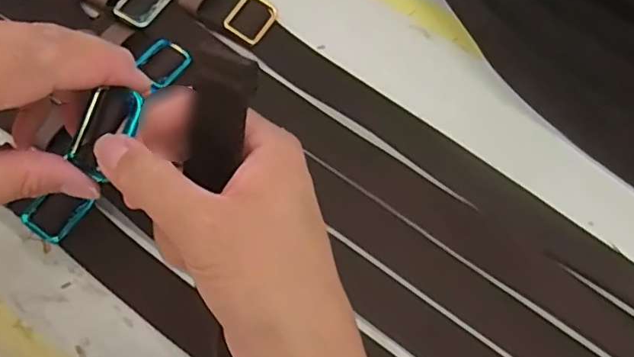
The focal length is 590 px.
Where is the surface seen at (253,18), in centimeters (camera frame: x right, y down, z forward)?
(-5.0, -12.4, 45.2)

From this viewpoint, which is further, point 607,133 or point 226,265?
point 607,133

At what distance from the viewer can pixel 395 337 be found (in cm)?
39.3

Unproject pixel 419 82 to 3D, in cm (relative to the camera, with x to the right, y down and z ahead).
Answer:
(7.8, -7.5, 47.5)

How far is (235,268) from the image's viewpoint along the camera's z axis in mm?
227

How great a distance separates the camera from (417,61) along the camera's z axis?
0.48 metres

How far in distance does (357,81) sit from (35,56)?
285mm

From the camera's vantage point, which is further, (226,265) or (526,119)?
(526,119)

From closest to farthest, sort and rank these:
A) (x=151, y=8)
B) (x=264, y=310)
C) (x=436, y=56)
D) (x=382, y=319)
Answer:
(x=264, y=310), (x=382, y=319), (x=151, y=8), (x=436, y=56)

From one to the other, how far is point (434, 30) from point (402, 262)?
0.20 m

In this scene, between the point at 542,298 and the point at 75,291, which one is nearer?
the point at 75,291

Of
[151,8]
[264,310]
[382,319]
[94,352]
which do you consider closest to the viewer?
[264,310]

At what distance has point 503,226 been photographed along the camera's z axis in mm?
439

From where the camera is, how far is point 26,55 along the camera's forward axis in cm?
22.5

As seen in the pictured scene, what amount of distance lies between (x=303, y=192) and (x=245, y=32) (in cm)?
24.0

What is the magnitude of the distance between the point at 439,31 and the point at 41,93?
1.136 ft

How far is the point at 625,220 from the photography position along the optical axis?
44.8 centimetres

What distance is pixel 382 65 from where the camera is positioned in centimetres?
47.4

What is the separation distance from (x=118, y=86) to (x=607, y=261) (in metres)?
0.35

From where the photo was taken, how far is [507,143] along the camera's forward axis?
462 mm

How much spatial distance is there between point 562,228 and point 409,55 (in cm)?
16.8

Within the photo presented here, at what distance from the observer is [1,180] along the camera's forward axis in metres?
0.24

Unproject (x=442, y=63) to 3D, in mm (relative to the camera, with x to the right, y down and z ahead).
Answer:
(97, -91, 483)
